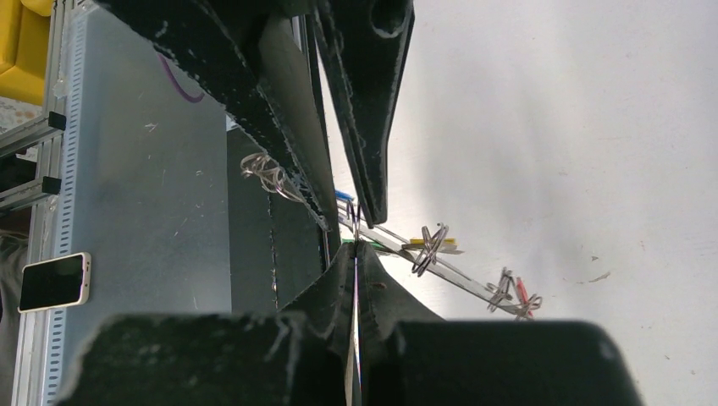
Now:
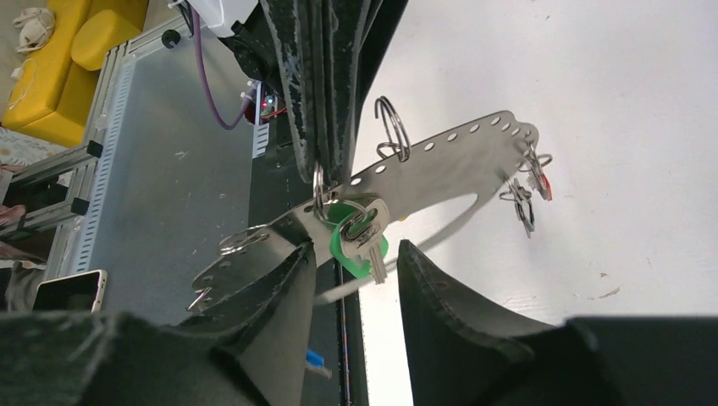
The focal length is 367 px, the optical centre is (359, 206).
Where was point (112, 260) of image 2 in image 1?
[93, 242]
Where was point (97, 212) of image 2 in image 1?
[71, 191]
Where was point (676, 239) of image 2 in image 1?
[672, 221]
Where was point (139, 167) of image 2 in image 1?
[107, 140]
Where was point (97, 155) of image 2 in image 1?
[61, 127]
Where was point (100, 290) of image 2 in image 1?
[85, 273]
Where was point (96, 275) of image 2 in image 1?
[79, 258]
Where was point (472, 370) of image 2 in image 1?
on the gripper
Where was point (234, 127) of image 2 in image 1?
[201, 99]
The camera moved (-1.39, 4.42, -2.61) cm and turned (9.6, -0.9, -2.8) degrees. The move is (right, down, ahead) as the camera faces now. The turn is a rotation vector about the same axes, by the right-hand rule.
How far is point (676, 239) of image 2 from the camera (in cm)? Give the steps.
Same point in image 1: (672, 221)
Lens distortion: small
Without the rotation = (672, 221) rotated by (-9.6, 0.9, 2.8) degrees = (687, 300)
Parallax in y = 300 - 239 = 61 px
Pixels from centre = 300 - 206 = 94 px
Depth = (focal length · move down - pixels from centre · move ahead) / parallax = (367 · 4.42 - 94 · (-2.61)) / 61 = (1622.14 - (-245.34)) / 61 = 1867.48 / 61 = 30.6 cm
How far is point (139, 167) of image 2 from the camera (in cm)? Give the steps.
Same point in image 1: (107, 140)
Lens distortion: small
Without the rotation = (107, 140) rotated by (-9.6, 0.9, 2.8) degrees = (122, 191)
Parallax in y = 191 - 167 = 24 px
Pixels from centre = 191 - 206 = -15 px
Depth = (focal length · move down - pixels from centre · move ahead) / parallax = (367 · 4.42 - (-15) · (-2.61)) / 24 = (1622.14 - 39.15) / 24 = 1582.99 / 24 = 66.0 cm
